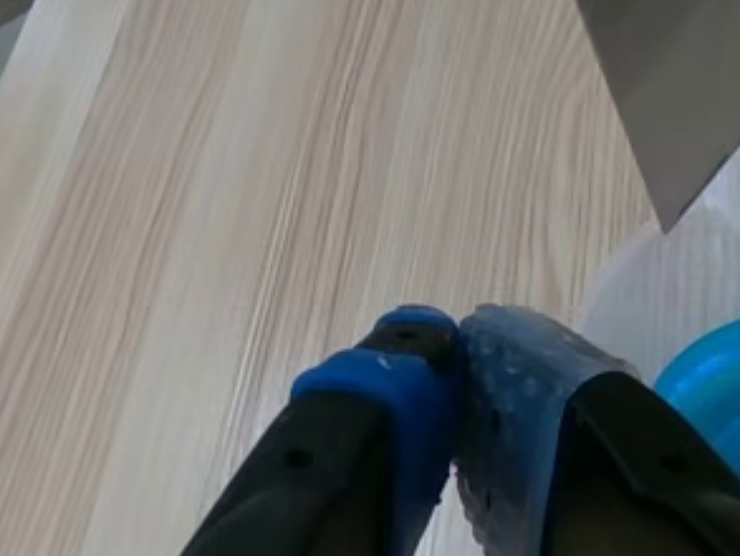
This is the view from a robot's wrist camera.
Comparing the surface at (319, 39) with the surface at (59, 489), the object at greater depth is the surface at (319, 39).
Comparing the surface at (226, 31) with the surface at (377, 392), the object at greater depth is the surface at (226, 31).
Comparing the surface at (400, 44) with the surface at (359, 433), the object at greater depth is the surface at (400, 44).
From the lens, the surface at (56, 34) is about 54.7 centimeters away.
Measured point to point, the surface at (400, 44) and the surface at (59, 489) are 23.2 centimeters apart.
